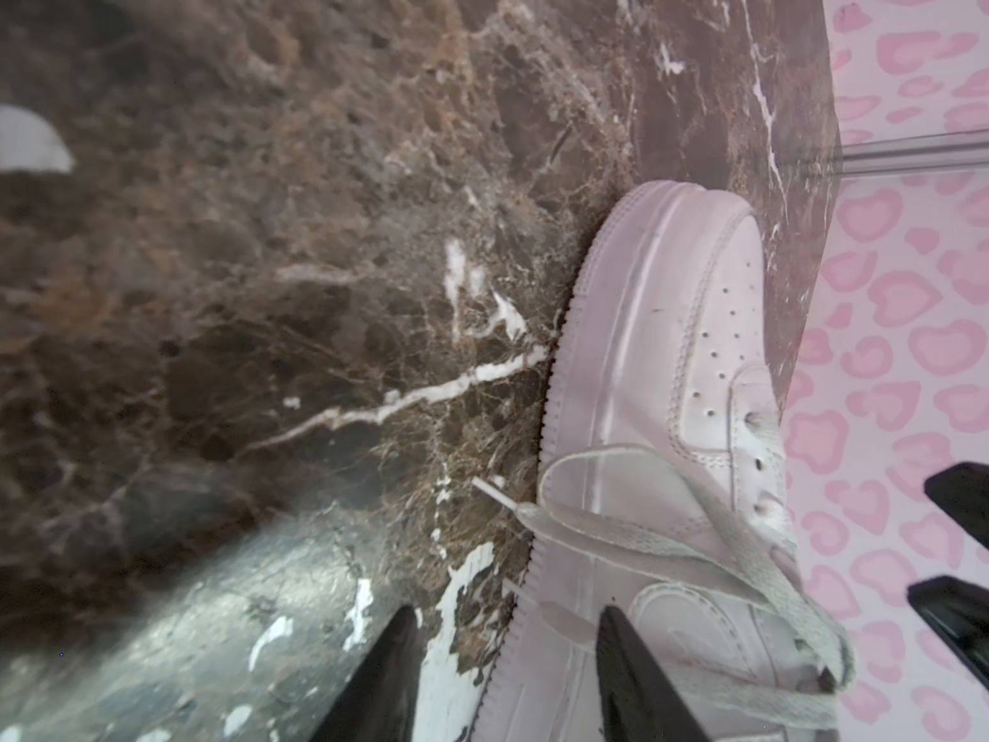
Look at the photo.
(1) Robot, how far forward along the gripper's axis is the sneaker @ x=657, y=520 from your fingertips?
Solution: 4.6 centimetres forward.
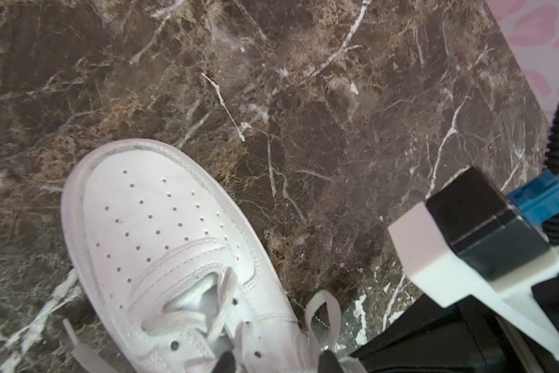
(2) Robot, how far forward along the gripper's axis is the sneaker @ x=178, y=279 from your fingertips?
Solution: 4.5 centimetres forward.
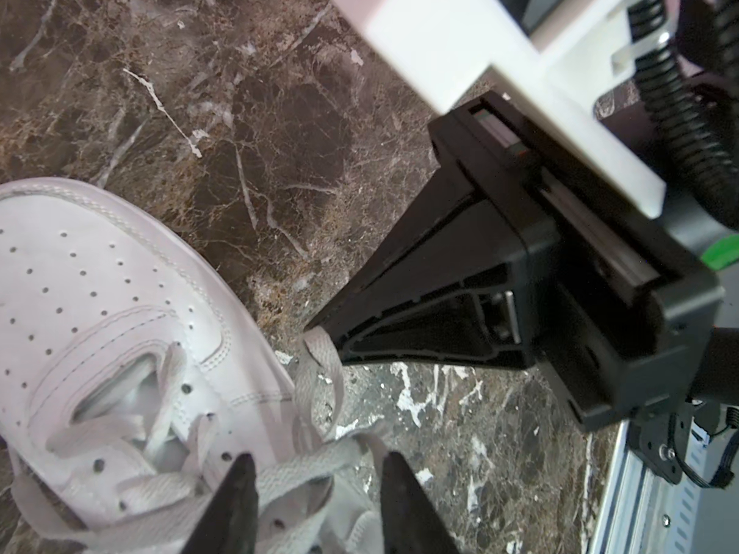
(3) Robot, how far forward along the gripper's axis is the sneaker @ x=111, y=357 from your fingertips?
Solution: 4.3 centimetres forward.
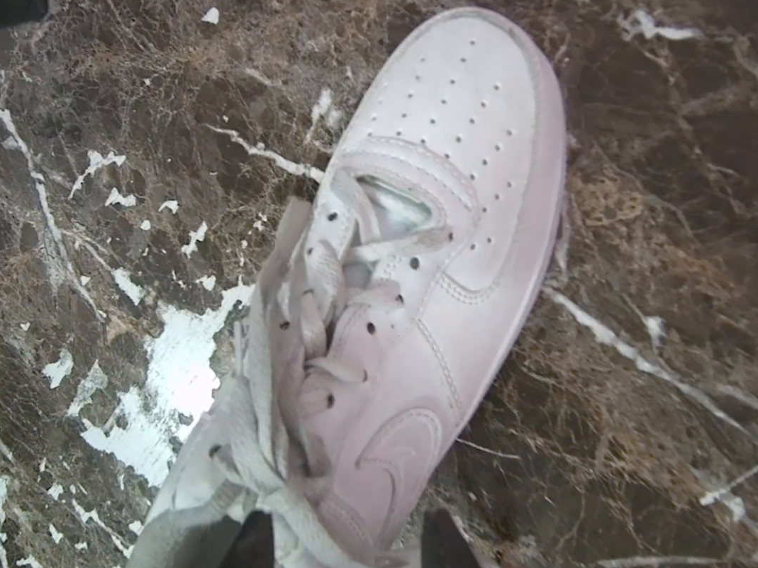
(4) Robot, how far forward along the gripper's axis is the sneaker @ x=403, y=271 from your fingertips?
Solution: 8.2 centimetres forward.
